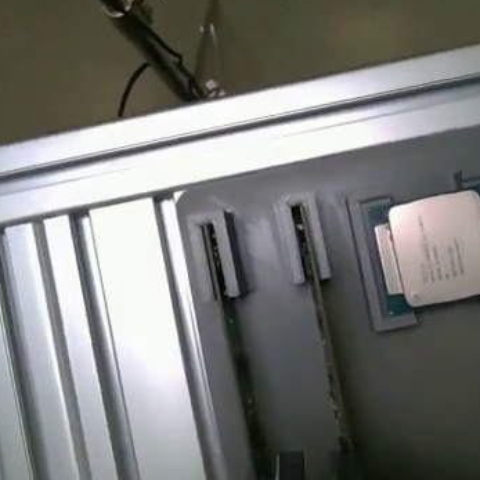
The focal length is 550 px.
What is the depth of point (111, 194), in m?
0.242
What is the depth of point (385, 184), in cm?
23.2
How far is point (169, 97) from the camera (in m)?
1.093
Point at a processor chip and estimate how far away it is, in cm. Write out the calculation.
Pixel: (443, 251)
Edge pixels: (435, 197), (454, 299)
Span in the image = sqrt((454 - 435)**2 + (299 - 197)**2) = 104 px
Real span ~ 4.1 cm
Depth = focal length * real span / span in the image = 550 * 4.1 / 104 = 21.7 cm
